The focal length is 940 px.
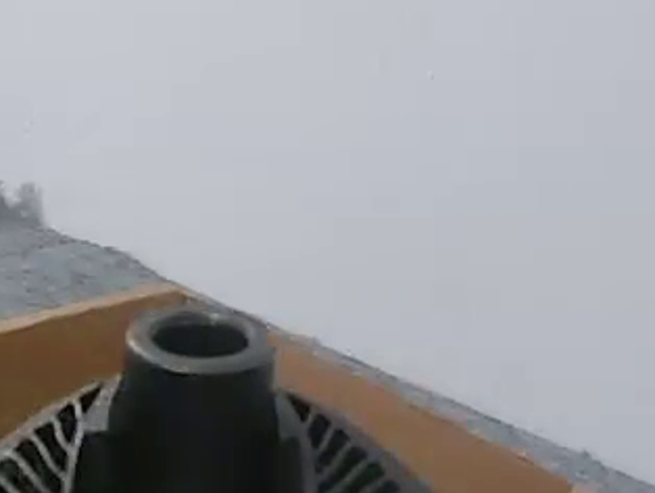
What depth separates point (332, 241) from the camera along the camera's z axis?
0.41 metres

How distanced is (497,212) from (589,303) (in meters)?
0.05

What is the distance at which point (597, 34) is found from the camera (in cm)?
35.4

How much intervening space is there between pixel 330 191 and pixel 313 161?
14 mm

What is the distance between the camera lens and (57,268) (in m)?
0.41

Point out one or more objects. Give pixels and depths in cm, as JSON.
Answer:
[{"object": "black sleeve", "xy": [192, 475], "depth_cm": 11.2}]

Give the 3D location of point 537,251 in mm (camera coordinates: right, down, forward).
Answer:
(82, 2, 377)

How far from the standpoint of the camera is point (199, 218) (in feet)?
1.40

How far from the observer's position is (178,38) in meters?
0.41

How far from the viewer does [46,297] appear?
14.72 inches

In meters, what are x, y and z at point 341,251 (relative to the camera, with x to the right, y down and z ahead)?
(0.006, 0.002, 0.406)

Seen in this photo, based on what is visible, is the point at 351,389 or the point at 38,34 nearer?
the point at 351,389

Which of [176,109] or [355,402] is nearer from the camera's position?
[355,402]

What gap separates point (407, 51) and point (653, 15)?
0.298ft

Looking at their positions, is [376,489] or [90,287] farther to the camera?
[90,287]

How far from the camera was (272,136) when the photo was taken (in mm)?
407

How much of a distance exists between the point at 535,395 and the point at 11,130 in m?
0.28

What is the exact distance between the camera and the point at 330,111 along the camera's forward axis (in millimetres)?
396
